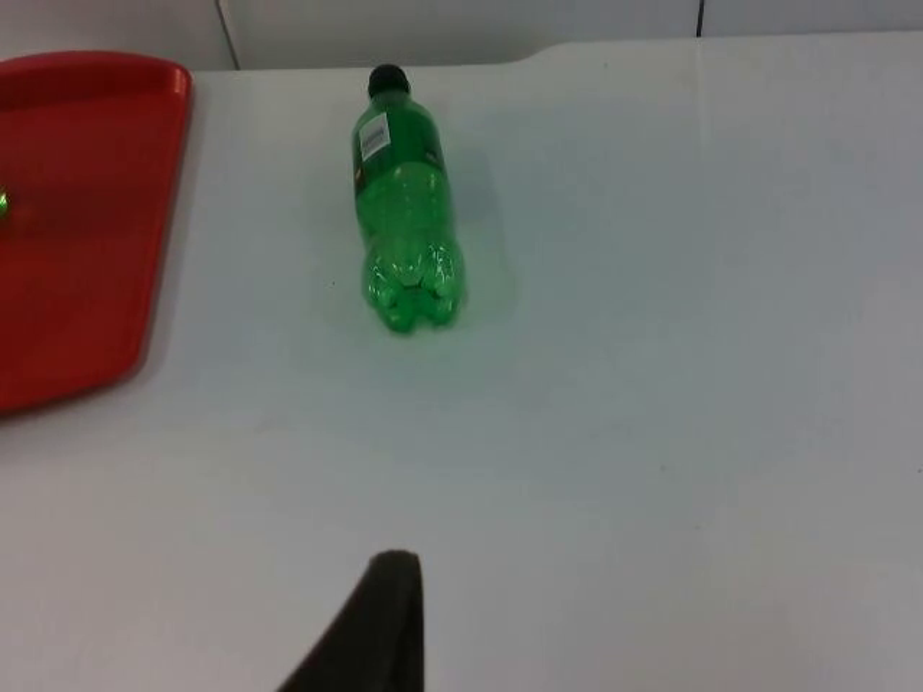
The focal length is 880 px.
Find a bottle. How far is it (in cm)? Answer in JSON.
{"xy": [414, 267], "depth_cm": 50.8}
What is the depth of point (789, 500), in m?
0.439
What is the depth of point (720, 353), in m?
0.505
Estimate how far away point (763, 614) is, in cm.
40.2
